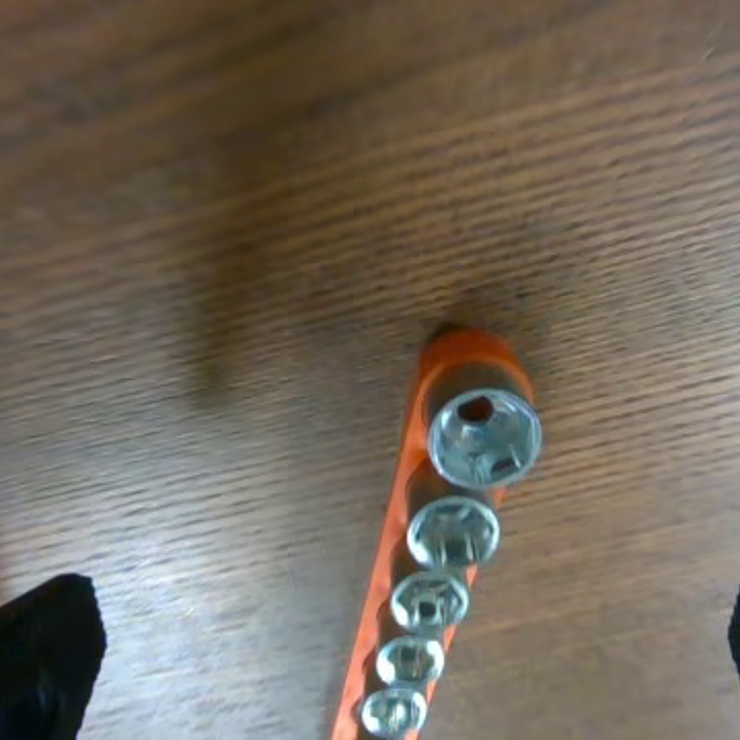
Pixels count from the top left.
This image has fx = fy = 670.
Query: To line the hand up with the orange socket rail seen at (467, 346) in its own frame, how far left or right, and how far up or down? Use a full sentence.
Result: The in-plane displacement from the gripper axis to the orange socket rail seen at (467, 346) amounts to 0.3 inches right and 1.2 inches up.
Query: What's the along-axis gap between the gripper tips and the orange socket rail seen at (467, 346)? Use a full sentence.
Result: Along the tool axis, the orange socket rail seen at (467, 346) sits beyond the tool tip by 0.9 inches.
